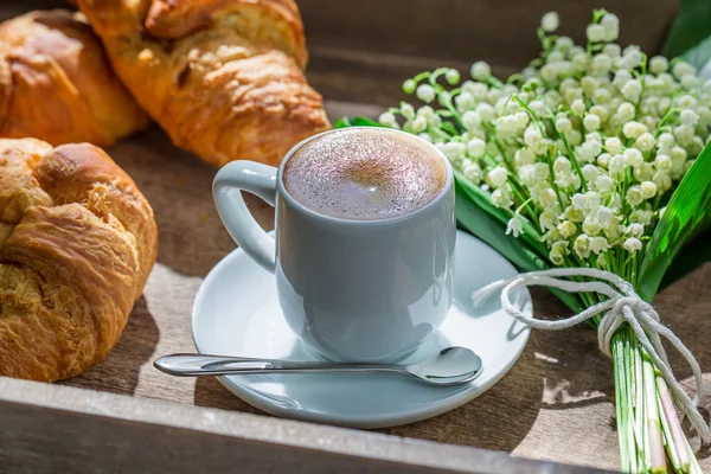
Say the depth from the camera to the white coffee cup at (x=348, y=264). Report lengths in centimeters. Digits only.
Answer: 43.9
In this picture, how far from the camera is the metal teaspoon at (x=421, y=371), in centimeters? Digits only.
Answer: 46.2
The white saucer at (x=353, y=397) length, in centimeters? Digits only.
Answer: 12.0
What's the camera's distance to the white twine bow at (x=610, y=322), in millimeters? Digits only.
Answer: 476
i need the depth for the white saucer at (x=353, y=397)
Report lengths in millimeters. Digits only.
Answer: 458
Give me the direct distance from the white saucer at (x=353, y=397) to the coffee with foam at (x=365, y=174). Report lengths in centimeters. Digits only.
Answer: 7.8
